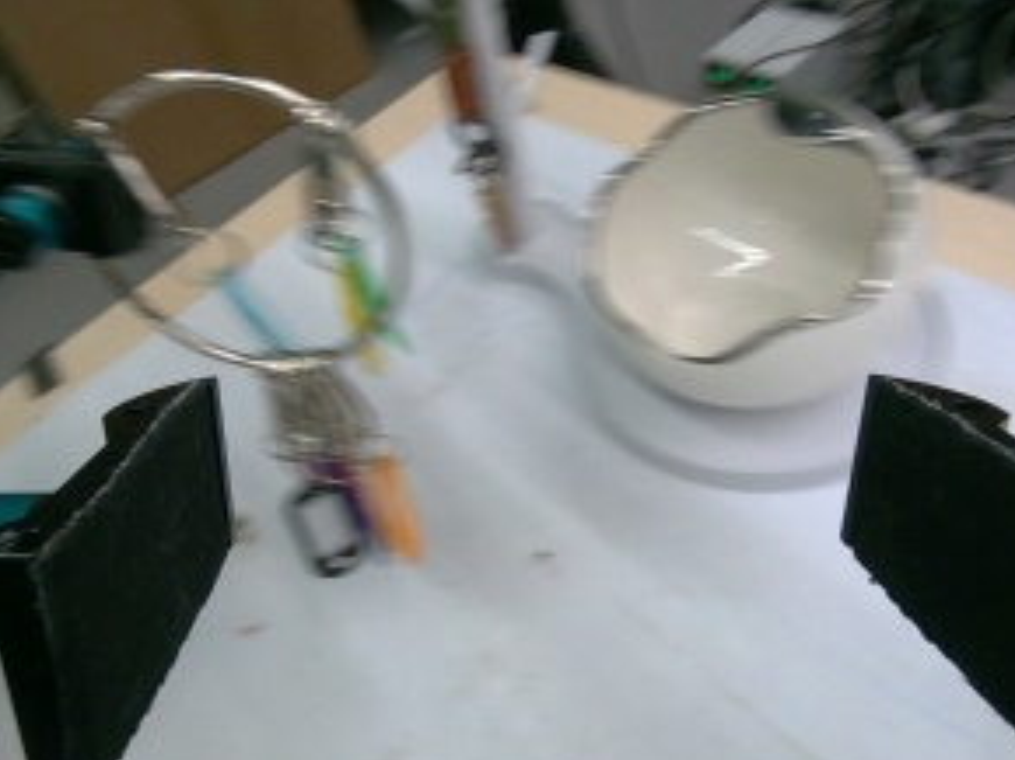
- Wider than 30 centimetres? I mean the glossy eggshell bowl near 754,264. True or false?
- false
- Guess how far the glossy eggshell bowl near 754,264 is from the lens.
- The glossy eggshell bowl near 754,264 lies at roughly 368 millimetres from the camera.
